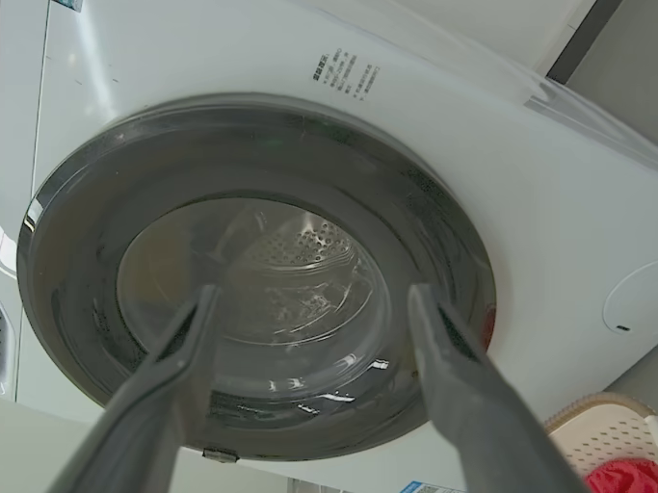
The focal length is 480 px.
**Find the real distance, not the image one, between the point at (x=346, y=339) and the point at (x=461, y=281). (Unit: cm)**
20.3

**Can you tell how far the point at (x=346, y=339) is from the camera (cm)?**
60.5

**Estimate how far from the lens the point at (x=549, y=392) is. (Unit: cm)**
60.5

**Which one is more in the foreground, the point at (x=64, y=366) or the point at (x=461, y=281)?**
point at (x=461, y=281)

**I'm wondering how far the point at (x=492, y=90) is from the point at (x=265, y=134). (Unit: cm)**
18.8

